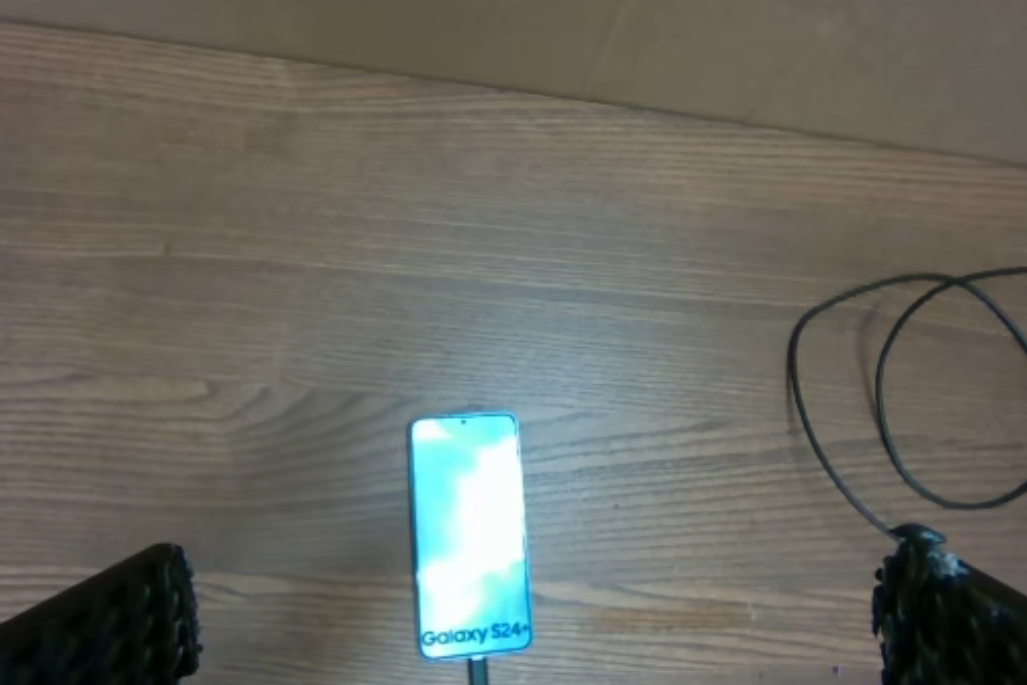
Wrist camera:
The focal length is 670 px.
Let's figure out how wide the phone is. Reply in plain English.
Somewhere near 77 millimetres.
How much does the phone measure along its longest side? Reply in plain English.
Roughly 158 millimetres at its longest.
